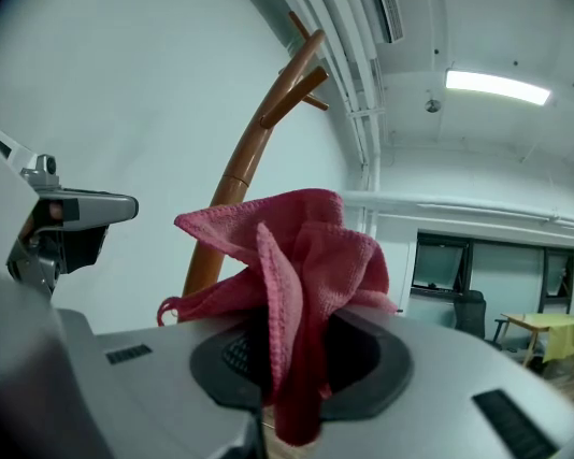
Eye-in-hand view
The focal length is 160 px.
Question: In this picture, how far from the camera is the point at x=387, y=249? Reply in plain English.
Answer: In camera coordinates, the point at x=387, y=249 has a depth of 1.89 m.

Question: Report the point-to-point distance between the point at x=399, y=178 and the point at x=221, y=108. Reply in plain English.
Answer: A string stretched from the point at x=399, y=178 to the point at x=221, y=108 would measure 2.13 m.

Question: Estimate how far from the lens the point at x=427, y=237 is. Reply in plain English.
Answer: From the look of it, the point at x=427, y=237 is 1.76 m from the camera.

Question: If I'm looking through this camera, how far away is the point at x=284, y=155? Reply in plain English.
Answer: The distance from the camera to the point at x=284, y=155 is 1.03 m.

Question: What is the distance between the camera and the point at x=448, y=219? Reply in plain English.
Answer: From where the picture was taken, the point at x=448, y=219 is about 1.49 m away.

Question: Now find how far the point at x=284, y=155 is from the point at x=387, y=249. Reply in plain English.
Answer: The point at x=387, y=249 and the point at x=284, y=155 are 1.78 m apart.

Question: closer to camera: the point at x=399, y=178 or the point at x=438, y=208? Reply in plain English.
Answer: Of the point at x=399, y=178 and the point at x=438, y=208, the lower depth value goes to the point at x=438, y=208.

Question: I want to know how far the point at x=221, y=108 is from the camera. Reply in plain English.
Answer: The distance between the lens and the point at x=221, y=108 is 0.62 m.

